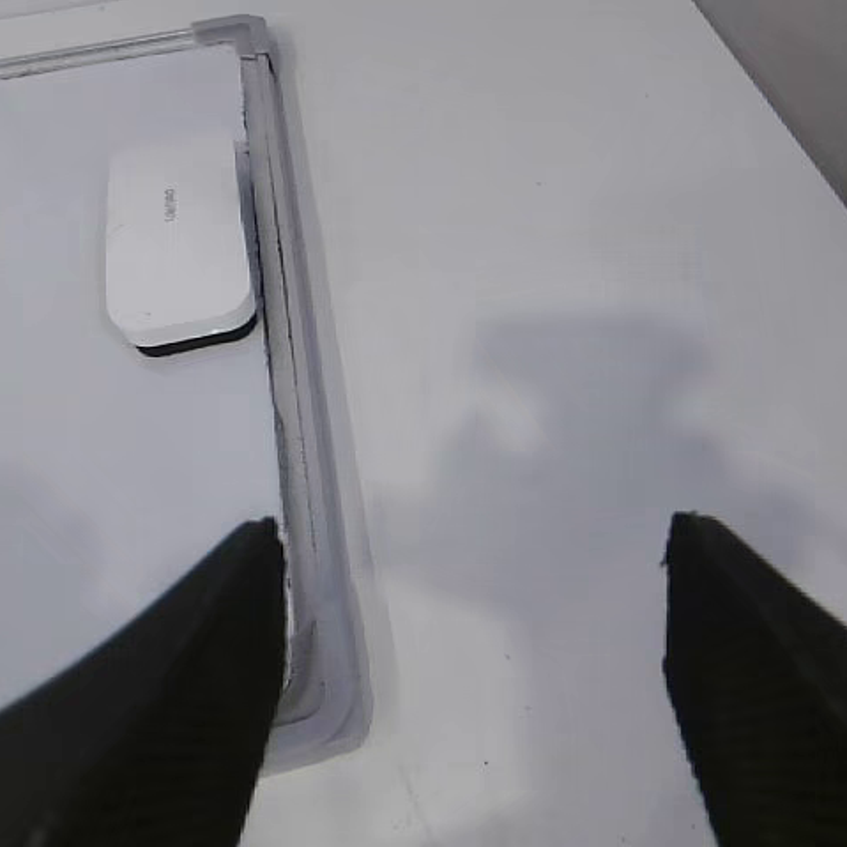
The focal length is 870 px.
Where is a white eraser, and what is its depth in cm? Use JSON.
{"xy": [179, 276], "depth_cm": 38.1}
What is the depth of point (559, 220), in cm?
44.6
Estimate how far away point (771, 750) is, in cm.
8.5
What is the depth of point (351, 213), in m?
0.455
